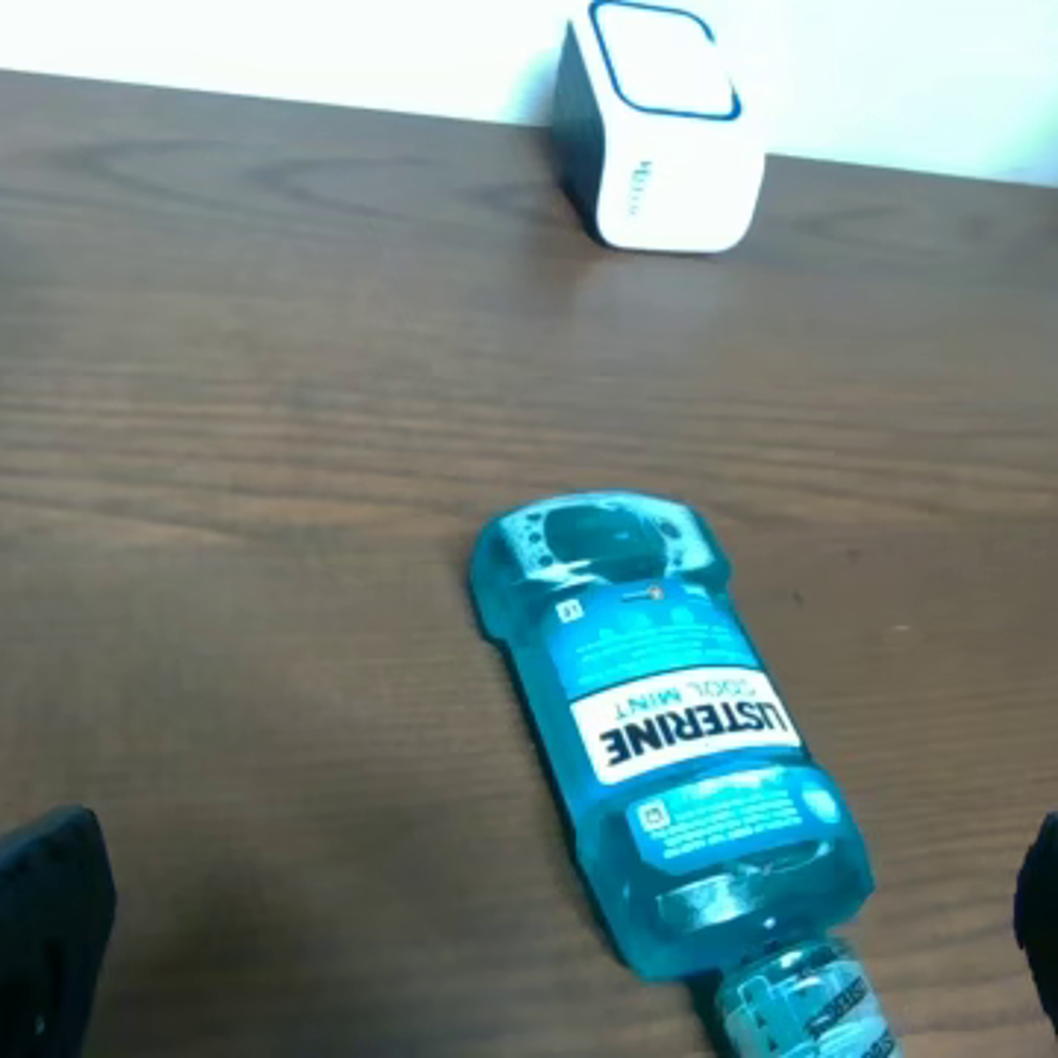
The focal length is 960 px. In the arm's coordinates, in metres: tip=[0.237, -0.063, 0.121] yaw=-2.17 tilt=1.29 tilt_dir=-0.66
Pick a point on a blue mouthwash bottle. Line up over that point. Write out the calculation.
Blue mouthwash bottle: pixel (718, 841)
Where the gripper would land: below the picture
Error right in the picture ~ 0.058 m
Error up in the picture ~ 0.063 m
Picture right, in the arm's axes = (cos(yaw), sin(yaw)) = (cos(-2.17), sin(-2.17)) = (-0.564, -0.826)
Picture up, in the arm's axes = (-sin(yaw), cos(yaw)) = (0.826, -0.564)
Move = error right * picture right + error up * picture up = 0.058 * (-0.564, -0.826) + 0.063 * (0.826, -0.564) = (0.019, -0.083) m
Goal = tip + move = (0.237, -0.063) + (0.019, -0.083) = (0.256, -0.146) m
Length of the move = sqrt(0.019**2 + (-0.083)**2) = 0.085 m
Lined up before moving (within 0.02 m)? 0.085 >= 0.02, so no
